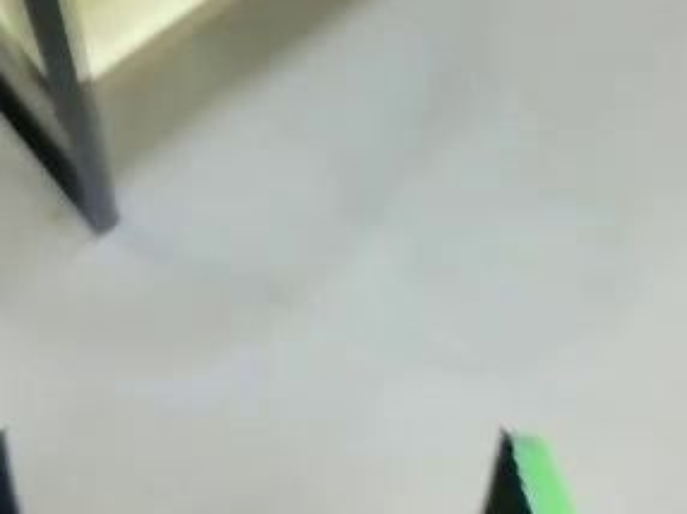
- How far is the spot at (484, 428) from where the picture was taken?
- 38.6 cm
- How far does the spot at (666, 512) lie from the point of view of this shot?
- 39.8 cm
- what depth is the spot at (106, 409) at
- 35.4 cm
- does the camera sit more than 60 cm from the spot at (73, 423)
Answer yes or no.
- No
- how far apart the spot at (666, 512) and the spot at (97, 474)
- 26.8 cm
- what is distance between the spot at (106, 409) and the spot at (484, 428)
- 16.6 cm
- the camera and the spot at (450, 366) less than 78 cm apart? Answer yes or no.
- Yes
